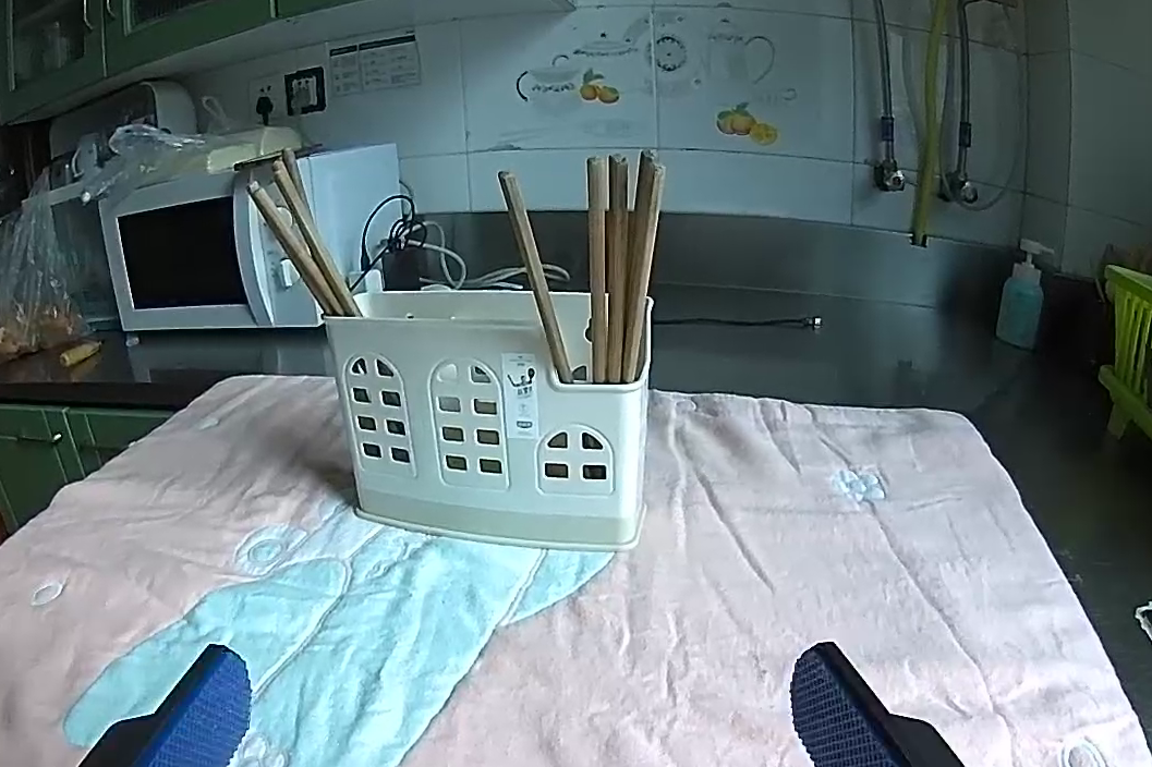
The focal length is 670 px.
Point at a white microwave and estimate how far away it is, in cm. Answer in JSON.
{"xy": [193, 259], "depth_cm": 91.5}
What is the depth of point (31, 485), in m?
1.006
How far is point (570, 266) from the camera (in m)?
1.115
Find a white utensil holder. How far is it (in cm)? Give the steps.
Location: (465, 431)
Endpoints: (478, 540), (489, 291)
Size in pixels = sqrt((489 - 478)^2 + (540 - 291)^2) = 249 px
True size: about 15.8 cm
Distance from the camera = focal length * true size / size in pixels = 670 * 15.8 / 249 = 42.5 cm
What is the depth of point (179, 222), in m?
0.891
